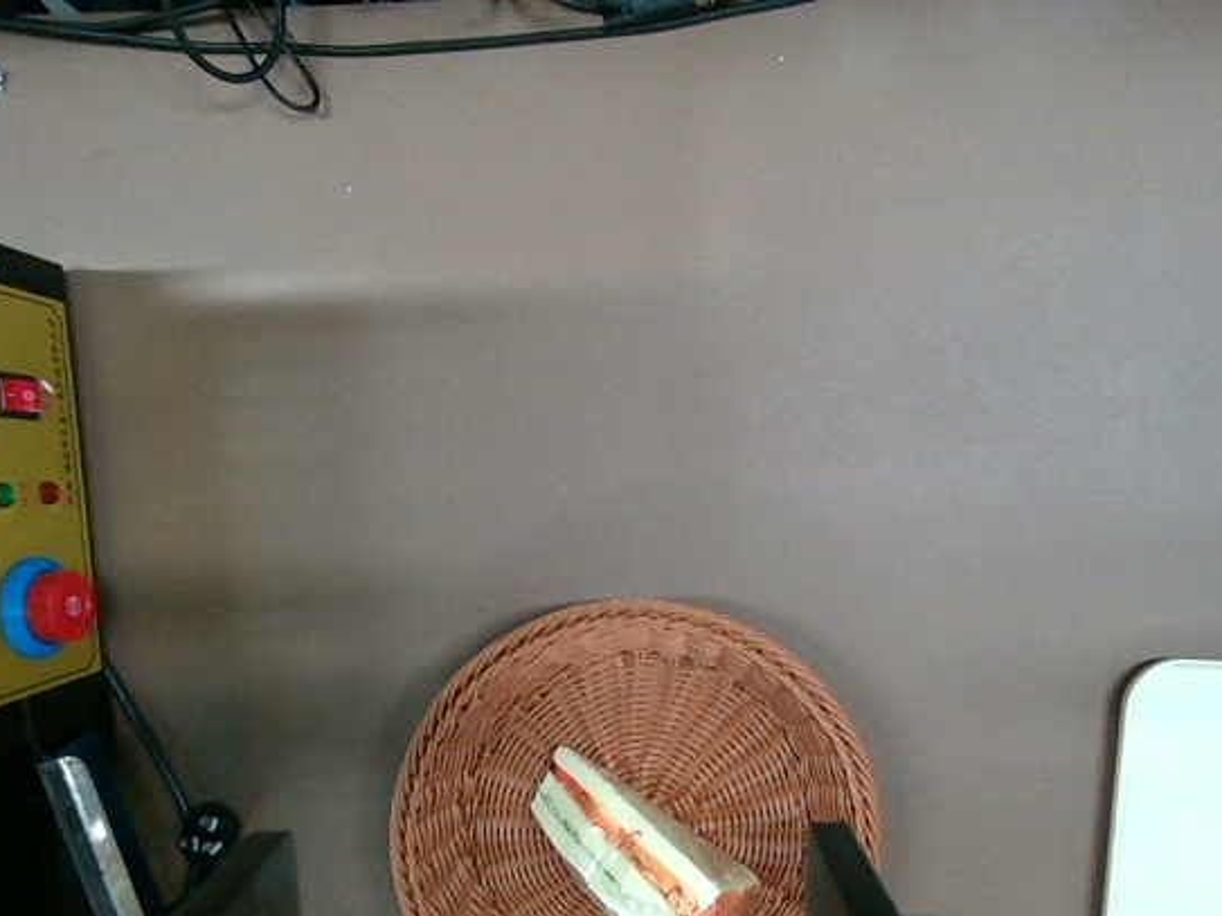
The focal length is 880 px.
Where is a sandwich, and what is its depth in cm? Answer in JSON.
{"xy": [640, 856], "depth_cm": 47.6}
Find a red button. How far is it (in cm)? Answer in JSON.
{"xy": [61, 606], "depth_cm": 51.0}
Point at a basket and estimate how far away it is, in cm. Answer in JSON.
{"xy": [478, 698], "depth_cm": 52.4}
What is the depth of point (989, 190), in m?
0.537
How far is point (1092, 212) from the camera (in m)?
0.538
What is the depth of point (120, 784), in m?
0.572
